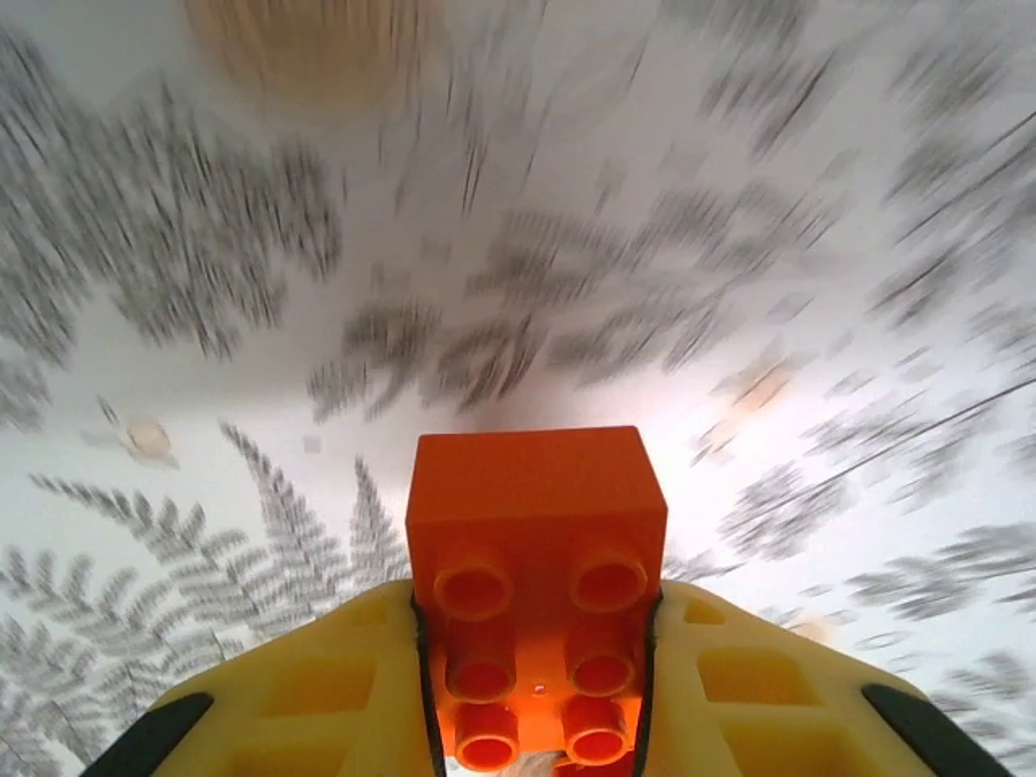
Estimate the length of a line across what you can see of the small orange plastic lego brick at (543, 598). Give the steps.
Real span ≈ 3.1 cm
Endpoints: (420, 604), (657, 594)
Span in the image = √((657 - 420)² + (604 - 594)²) = 237 px
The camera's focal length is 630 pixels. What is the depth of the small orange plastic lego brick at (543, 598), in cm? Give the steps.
Depth = focal length · real span / span in the image = 630 · 3.1 / 237 = 8.2 cm
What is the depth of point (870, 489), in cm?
14.3
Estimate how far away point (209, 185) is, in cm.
11.2
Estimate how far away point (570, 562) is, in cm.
8.0
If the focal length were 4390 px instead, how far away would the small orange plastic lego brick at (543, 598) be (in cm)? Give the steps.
Depth = focal length · real span / span in the image = 4390 · 3.1 / 237 = 57.4 cm
